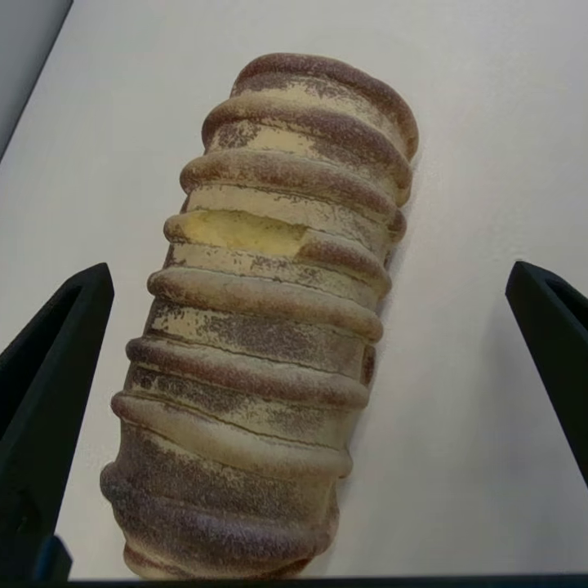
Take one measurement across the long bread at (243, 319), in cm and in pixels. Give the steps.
True span ~ 6.3 cm
Edges: (152, 297), (375, 352)
Apparent span = sqrt((375 - 152)**2 + (352 - 297)**2) = 230 px
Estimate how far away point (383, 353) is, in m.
0.169
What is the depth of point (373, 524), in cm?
16.1
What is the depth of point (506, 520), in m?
0.153
